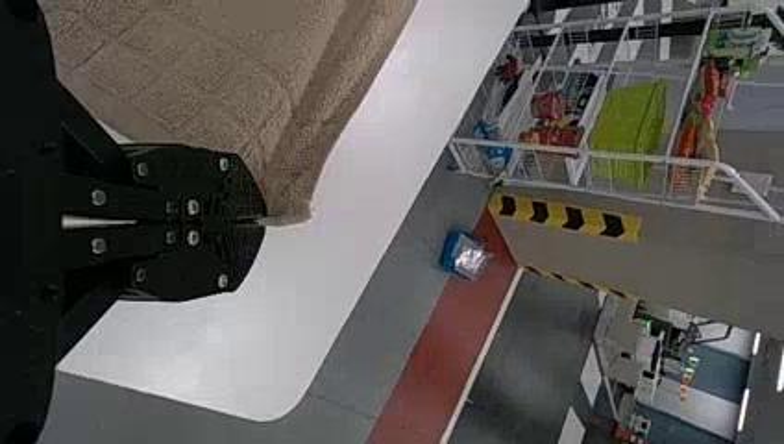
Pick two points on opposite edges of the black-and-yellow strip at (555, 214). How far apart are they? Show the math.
Actual size ≈ 78.7 cm
Edge pixels: (491, 203), (638, 230)
Apparent size = √((638 - 491)² + (230 - 203)²) = 149 px
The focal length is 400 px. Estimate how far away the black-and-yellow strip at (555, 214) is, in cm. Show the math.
Distance = focal length × actual size / apparent size = 400 × 78.7 / 149 = 211.3 cm
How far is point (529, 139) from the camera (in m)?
1.61
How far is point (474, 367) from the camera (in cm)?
275.2
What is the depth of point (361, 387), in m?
1.84
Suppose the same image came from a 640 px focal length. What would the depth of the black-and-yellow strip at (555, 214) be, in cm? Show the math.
Distance = focal length × actual size / apparent size = 640 × 78.7 / 149 = 338.0 cm
